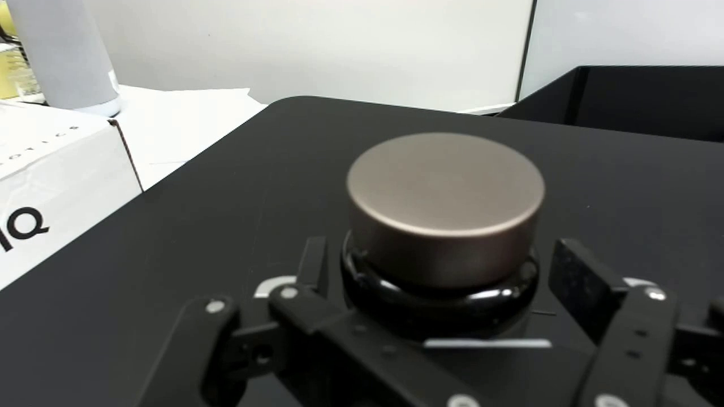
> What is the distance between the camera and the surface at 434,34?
about 1.23 meters
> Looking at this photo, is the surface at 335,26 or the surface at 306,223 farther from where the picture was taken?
the surface at 335,26
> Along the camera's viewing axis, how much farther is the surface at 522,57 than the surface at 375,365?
about 1.14 meters
